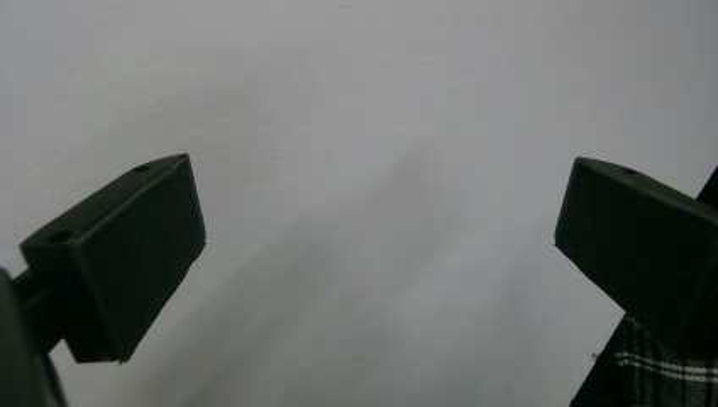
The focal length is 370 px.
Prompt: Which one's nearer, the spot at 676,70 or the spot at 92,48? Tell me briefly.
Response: That's the spot at 92,48.

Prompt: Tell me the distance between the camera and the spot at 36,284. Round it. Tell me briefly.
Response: I'd estimate 5 cm.

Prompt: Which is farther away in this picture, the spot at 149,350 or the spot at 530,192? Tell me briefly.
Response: the spot at 530,192

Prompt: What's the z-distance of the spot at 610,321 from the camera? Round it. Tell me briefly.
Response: Estimated at 15 cm.

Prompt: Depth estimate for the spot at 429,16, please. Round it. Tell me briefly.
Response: Estimated at 19 cm.

